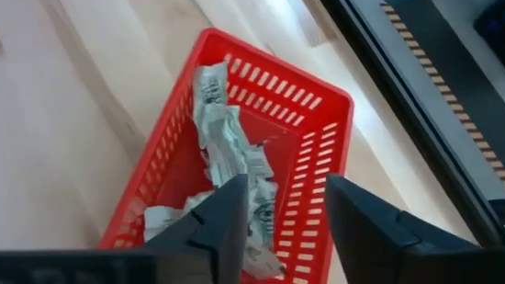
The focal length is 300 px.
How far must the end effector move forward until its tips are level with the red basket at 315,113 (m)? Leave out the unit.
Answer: 0.122
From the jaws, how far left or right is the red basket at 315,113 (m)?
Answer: right by 0.027
